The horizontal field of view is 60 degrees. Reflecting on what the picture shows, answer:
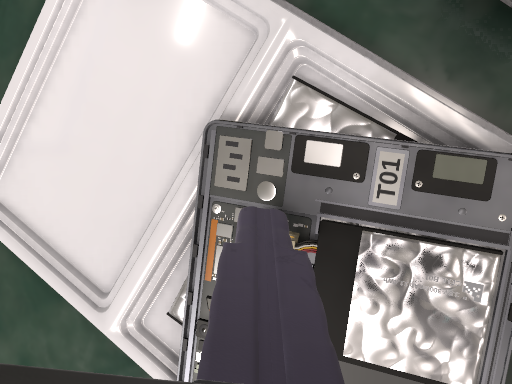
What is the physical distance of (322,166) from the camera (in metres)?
0.21

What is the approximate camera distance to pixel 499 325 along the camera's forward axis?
197 millimetres

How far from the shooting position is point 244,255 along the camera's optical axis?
0.492 feet

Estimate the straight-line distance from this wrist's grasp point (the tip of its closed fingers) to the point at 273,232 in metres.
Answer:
0.03

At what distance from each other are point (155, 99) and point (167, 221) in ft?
0.23

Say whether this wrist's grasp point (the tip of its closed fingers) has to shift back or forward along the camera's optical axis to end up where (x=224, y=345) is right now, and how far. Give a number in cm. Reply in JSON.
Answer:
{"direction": "back", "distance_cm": 10.5}

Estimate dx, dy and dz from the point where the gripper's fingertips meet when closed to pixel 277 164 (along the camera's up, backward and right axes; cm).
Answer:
(3.2, -1.6, 0.9)

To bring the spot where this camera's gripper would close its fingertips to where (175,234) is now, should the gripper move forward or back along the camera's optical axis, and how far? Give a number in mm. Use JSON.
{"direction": "forward", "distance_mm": 47}

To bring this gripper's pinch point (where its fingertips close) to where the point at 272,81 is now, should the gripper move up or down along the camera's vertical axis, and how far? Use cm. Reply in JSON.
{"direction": "up", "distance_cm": 7.6}

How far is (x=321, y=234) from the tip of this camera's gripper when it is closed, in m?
0.03

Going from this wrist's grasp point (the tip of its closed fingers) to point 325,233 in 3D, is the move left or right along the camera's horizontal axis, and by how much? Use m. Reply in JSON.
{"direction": "right", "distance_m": 0.032}

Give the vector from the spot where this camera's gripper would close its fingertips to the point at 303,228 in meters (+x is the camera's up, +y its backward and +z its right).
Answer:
(0.000, -0.016, 0.022)

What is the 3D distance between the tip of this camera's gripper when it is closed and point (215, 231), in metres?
0.04

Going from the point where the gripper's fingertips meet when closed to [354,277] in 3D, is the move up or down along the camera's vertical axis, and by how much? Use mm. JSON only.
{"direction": "down", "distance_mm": 23}

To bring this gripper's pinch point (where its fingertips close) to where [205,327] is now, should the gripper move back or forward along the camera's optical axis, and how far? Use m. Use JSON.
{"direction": "forward", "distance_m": 0.035}

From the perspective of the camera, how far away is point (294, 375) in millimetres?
95

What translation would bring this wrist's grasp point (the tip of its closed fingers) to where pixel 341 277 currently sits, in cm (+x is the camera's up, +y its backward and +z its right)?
(-2.3, -1.0, 4.0)

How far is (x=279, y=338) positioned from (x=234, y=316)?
0.52 inches

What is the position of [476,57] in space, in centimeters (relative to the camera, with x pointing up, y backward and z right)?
(6.3, -20.7, 10.3)

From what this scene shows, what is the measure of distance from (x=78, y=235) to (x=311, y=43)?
7.31 inches
